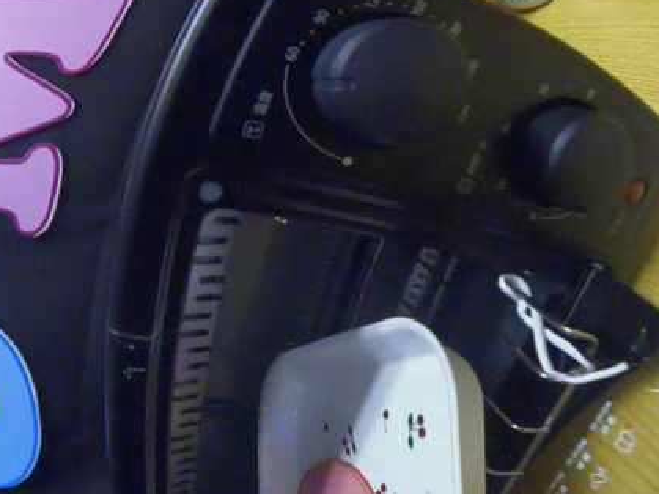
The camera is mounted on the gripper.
<question>Estimate how far from the lens the black toaster oven near x=430, y=77 is. Reply in plain English.</question>
<answer>4.4 inches or so.</answer>
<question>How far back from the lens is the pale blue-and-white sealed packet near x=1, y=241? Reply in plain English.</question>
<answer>I can't spot any pale blue-and-white sealed packet.</answer>
